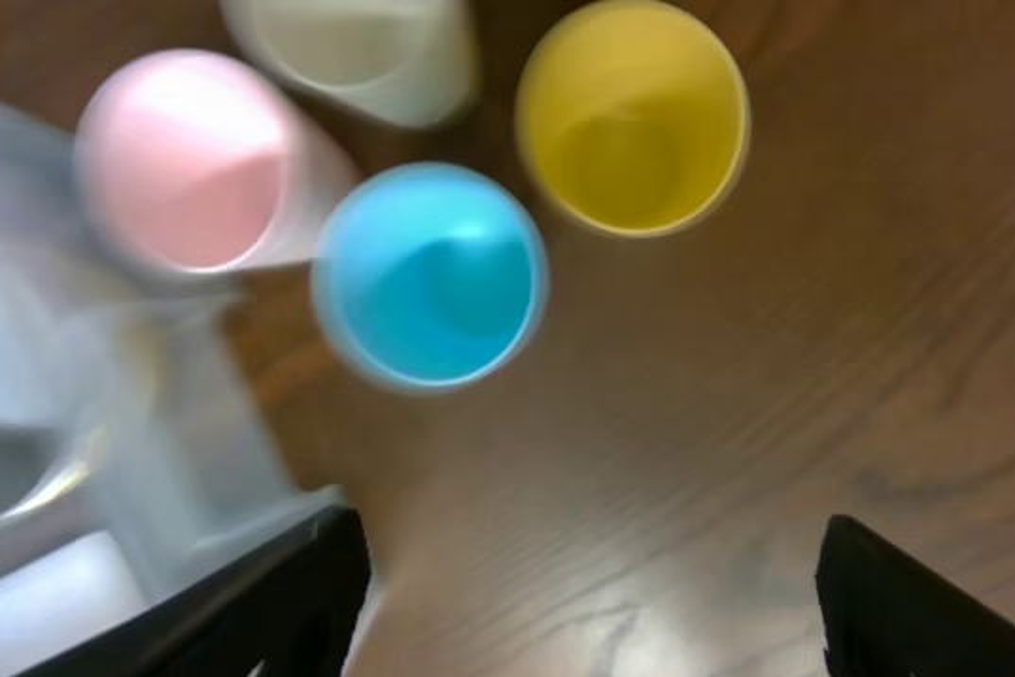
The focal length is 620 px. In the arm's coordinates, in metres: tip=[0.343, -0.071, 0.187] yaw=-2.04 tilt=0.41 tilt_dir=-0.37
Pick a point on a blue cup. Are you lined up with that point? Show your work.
Blue cup: at (431, 263)
Where the gripper would land: (605, 405)
Offset right in the picture: about -0.080 m
Offset up in the picture: about 0.066 m
Picture right, in the arm's axes = (cos(yaw), sin(yaw)) = (cos(-2.04), sin(-2.04)) = (-0.452, -0.892)
Picture up, in the arm's axes = (-sin(yaw), cos(yaw)) = (0.892, -0.452)
Move = offset right * picture right + offset up * picture up = -0.080 * (-0.452, -0.892) + 0.066 * (0.892, -0.452) = (0.095, 0.042) m
New position = tip + move = (0.343, -0.071) + (0.095, 0.042) = (0.438, -0.029) m
Distance to move = sqrt(0.095^2 + 0.042^2) = 0.104 m
Lined up (within 0.02 m)? 0.104 >= 0.02, so no
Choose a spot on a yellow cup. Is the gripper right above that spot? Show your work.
Yellow cup: at (634, 103)
Where the gripper would land: (605, 405)
Offset right in the picture: about 0.013 m
Offset up in the picture: about 0.139 m
Picture right, in the arm's axes = (cos(yaw), sin(yaw)) = (cos(-2.04), sin(-2.04)) = (-0.452, -0.892)
Picture up, in the arm's axes = (-sin(yaw), cos(yaw)) = (0.892, -0.452)
Move = offset right * picture right + offset up * picture up = 0.013 * (-0.452, -0.892) + 0.139 * (0.892, -0.452) = (0.118, -0.074) m
New position = tip + move = (0.343, -0.071) + (0.118, -0.074) = (0.461, -0.145) m
Distance to move = sqrt(0.118^2 + (-0.074)^2) = 0.139 m
Lined up (within 0.02 m)? 0.139 >= 0.02, so no
